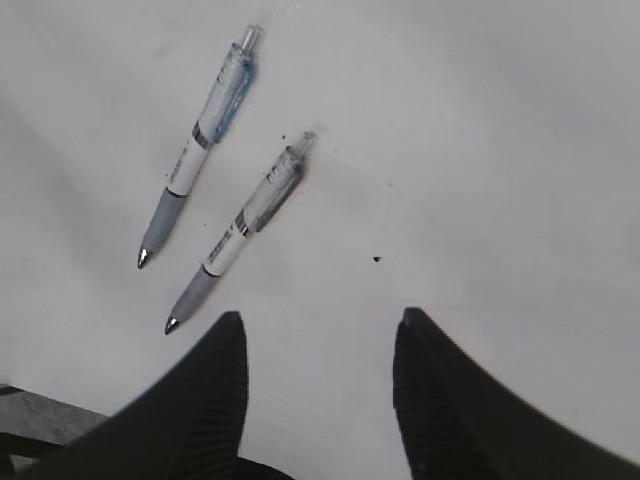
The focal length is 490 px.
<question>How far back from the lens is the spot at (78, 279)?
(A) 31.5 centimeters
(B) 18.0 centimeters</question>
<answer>A</answer>
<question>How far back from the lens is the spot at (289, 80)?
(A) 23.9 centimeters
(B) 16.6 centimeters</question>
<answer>A</answer>
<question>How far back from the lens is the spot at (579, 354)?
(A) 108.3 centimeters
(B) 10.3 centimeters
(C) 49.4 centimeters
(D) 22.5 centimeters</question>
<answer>D</answer>
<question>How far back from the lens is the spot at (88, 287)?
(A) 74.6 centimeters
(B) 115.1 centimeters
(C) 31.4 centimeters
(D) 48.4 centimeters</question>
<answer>C</answer>
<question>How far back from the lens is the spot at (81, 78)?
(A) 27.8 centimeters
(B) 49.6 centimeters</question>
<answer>A</answer>
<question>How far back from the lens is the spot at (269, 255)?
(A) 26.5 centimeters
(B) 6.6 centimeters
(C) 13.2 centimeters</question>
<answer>A</answer>
